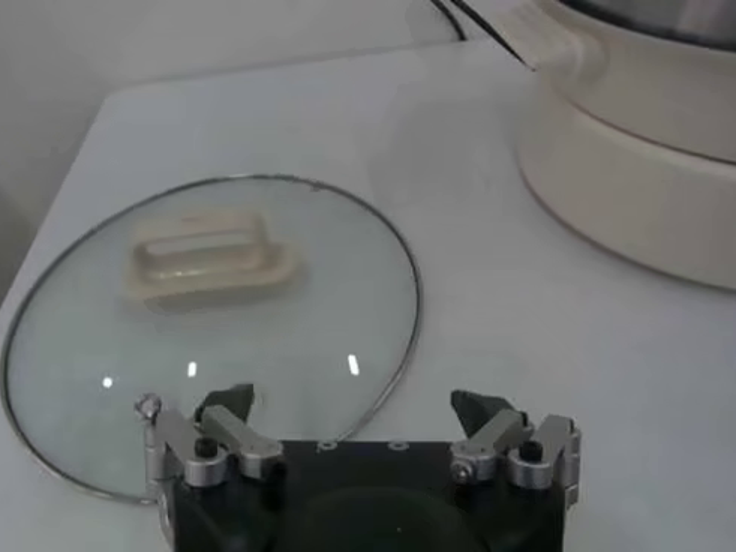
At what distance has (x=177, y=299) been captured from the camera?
334mm

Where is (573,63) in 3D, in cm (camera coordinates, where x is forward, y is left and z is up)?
(29.7, -11.9, 12.4)

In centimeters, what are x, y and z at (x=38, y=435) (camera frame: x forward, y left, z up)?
(26.7, 19.1, -9.2)

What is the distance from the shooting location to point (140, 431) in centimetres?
27.0

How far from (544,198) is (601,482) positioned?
0.212 m

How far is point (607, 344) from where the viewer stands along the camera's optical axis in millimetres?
311

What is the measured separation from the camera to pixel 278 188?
0.420 metres

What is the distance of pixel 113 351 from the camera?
1.008ft

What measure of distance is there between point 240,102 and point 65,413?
39.0 cm

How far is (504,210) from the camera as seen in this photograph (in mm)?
400

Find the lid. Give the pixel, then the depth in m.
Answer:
(71, 390), 0.287 m

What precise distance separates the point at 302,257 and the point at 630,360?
221mm

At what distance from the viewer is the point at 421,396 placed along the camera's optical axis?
289mm

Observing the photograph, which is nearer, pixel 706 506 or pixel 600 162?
pixel 706 506

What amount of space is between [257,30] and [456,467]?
1.907 ft

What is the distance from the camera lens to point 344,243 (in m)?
0.371

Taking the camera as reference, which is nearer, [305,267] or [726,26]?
[726,26]

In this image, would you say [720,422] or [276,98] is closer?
[720,422]
